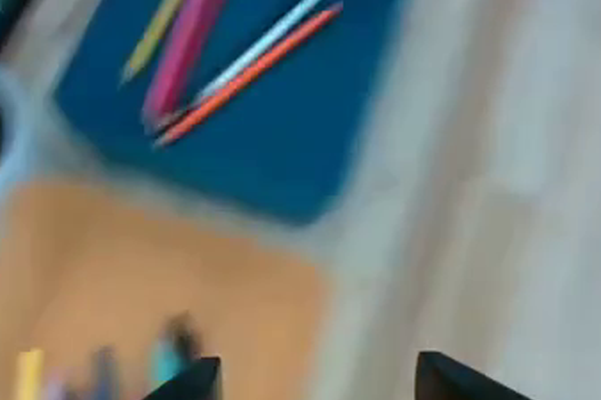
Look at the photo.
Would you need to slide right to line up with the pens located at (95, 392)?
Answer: No.
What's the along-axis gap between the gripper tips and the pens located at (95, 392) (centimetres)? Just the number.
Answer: 21.4
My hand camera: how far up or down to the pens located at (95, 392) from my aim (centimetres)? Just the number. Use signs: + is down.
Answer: 13.1
